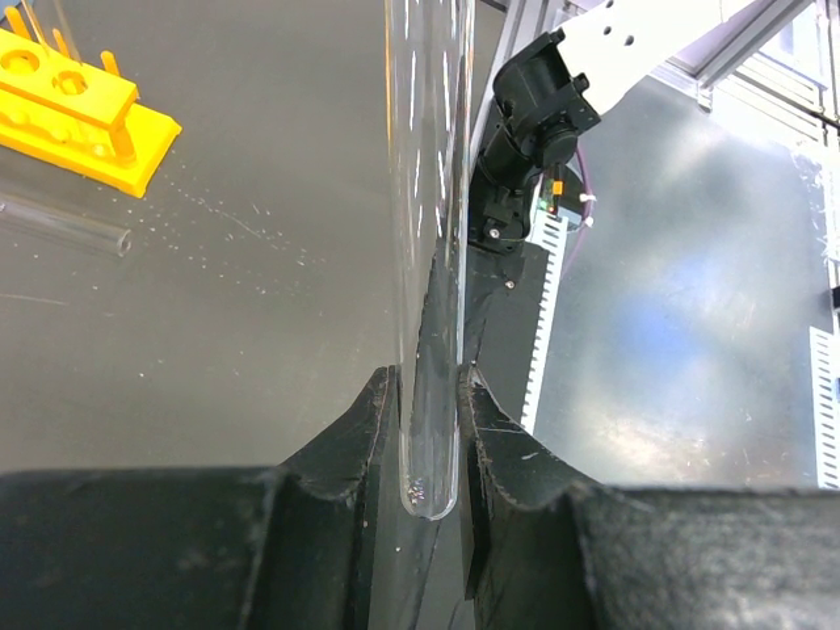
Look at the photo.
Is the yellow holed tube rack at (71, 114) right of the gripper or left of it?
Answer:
Left
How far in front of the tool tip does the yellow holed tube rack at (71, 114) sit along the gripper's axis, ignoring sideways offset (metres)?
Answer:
Around 0.241 metres
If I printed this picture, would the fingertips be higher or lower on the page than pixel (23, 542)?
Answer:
Higher
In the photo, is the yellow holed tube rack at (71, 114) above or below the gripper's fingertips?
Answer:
Above
